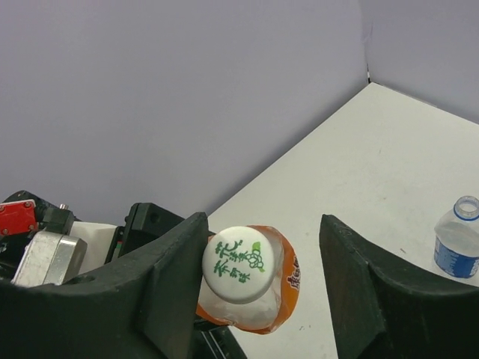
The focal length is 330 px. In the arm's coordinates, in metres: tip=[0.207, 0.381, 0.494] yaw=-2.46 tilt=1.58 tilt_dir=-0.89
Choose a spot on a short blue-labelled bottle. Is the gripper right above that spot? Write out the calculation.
Short blue-labelled bottle: pixel (464, 226)
Spot straight below the gripper: below the picture
Error right in the picture ≈ 0.166 m
Error up in the picture ≈ 0.135 m
Picture right, in the arm's axes = (cos(yaw), sin(yaw)) = (cos(-2.46), sin(-2.46)) = (-0.777, -0.630)
Picture up, in the arm's axes = (-sin(yaw), cos(yaw)) = (0.630, -0.777)
Move = error right × picture right + error up × picture up = 0.166 × (-0.777, -0.630) + 0.135 × (0.630, -0.777) = (-0.044, -0.209) m
Target = tip + move = (0.207, 0.381) + (-0.044, -0.209) = (0.163, 0.172) m
Distance to move = √((-0.044)² + (-0.209)²) = 0.214 m
Lined up (within 0.02 m)? 0.214 ≥ 0.02, so no
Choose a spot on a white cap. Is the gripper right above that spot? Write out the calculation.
White cap: pixel (237, 265)
Spot straight below the gripper: below the picture
Error right in the picture ≈ -0.008 m
Error up in the picture ≈ -0.026 m (measured in the arm's xy plane; from this camera angle, the point appears above the landing spot)
Picture right, in the arm's axes = (cos(yaw), sin(yaw)) = (cos(-2.46), sin(-2.46)) = (-0.777, -0.630)
Picture up, in the arm's axes = (-sin(yaw), cos(yaw)) = (0.630, -0.777)
Move = error right × picture right + error up × picture up = -0.008 × (-0.777, -0.630) + (-0.026) × (0.630, -0.777) = (-0.010, 0.025) m
Target = tip + move = (0.207, 0.381) + (-0.010, 0.025) = (0.197, 0.406) m
Distance to move = √((-0.010)² + 0.025²) = 0.027 m
Lined up (within 0.02 m)? 0.027 ≥ 0.02, so no
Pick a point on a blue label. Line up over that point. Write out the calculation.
Blue label: pixel (459, 265)
Spot straight below the gripper: below the picture
Error right in the picture ≈ 0.165 m
Error up in the picture ≈ 0.122 m
Picture right, in the arm's axes = (cos(yaw), sin(yaw)) = (cos(-2.46), sin(-2.46)) = (-0.777, -0.630)
Picture up, in the arm's axes = (-sin(yaw), cos(yaw)) = (0.630, -0.777)
Move = error right × picture right + error up × picture up = 0.165 × (-0.777, -0.630) + 0.122 × (0.630, -0.777) = (-0.051, -0.199) m
Target = tip + move = (0.207, 0.381) + (-0.051, -0.199) = (0.156, 0.182) m
Distance to move = √((-0.051)² + (-0.199)²) = 0.205 m
Already lined up (within 0.02 m)? 0.205 ≥ 0.02, so no
